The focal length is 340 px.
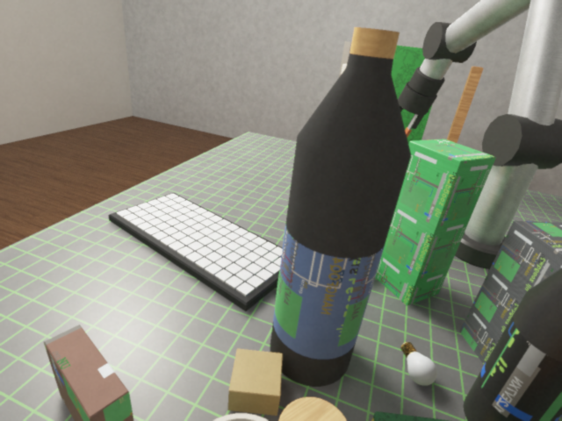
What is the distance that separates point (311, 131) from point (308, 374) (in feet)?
0.750

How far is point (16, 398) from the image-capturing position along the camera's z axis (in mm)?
291

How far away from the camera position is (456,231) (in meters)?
0.417

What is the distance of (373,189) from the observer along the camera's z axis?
23.3 cm

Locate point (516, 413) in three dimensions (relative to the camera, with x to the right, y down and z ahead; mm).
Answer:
(192, 165, 274)

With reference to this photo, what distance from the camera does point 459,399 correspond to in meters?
0.335

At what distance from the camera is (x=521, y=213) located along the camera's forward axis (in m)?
0.764

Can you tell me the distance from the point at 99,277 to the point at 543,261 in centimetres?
49.3

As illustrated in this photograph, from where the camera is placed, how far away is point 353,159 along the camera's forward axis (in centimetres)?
22.3

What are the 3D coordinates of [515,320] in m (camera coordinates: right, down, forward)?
(0.189, 0.089, 0.271)

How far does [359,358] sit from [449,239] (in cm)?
18.4

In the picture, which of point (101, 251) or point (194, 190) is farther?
point (194, 190)

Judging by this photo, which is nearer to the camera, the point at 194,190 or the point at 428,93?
the point at 194,190

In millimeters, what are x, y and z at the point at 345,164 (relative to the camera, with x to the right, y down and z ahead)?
(43, -31, 225)

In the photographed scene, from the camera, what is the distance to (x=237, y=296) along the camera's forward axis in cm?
41.0

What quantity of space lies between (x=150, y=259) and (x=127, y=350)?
156 mm

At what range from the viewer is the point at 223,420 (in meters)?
0.204

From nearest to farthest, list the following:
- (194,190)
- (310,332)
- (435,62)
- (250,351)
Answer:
(310,332) < (250,351) < (194,190) < (435,62)

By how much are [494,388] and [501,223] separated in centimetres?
32.0

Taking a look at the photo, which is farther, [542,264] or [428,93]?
[428,93]

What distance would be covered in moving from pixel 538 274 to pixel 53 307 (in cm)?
50.7

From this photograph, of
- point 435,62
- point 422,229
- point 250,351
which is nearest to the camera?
point 250,351

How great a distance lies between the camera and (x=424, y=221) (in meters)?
0.404
